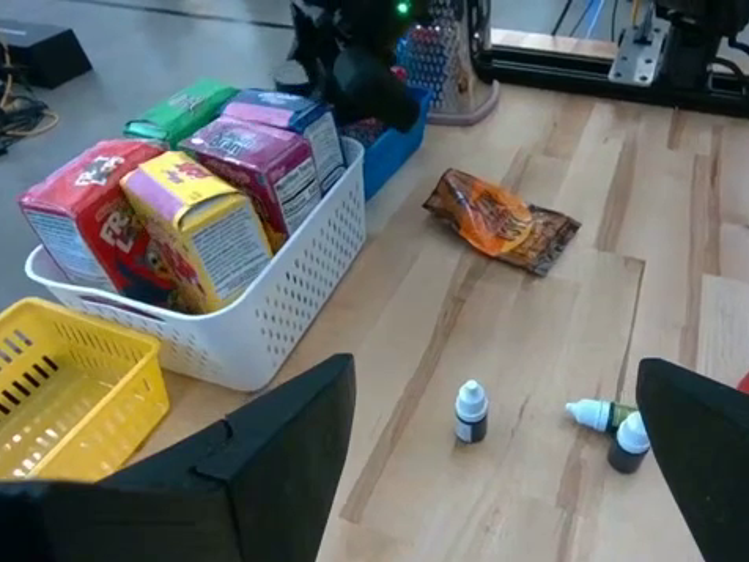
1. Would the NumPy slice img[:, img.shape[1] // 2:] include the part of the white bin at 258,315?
no
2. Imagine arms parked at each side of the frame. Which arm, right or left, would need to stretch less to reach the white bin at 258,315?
left
